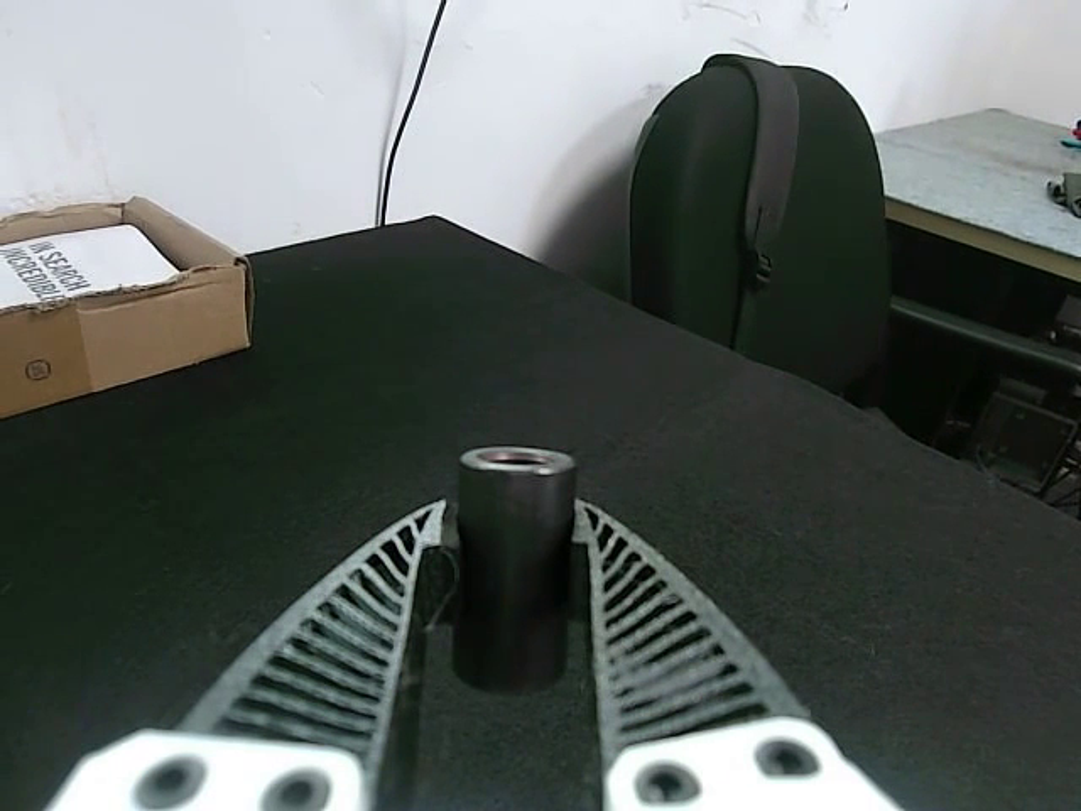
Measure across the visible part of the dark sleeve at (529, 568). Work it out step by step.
Real span: about 1.8 cm
Edges: (461, 568), (568, 568)
Apparent span = 568 - 461 = 107 px
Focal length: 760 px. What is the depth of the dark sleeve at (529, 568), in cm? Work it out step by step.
Depth = focal length * real span / apparent span = 760 * 1.8 / 107 = 12.8 cm
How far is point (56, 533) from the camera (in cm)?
29.6
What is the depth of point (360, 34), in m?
0.559
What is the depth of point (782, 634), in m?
0.294
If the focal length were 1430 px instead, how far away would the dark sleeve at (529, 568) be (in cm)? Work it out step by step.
Depth = focal length * real span / apparent span = 1430 * 1.8 / 107 = 24.1 cm
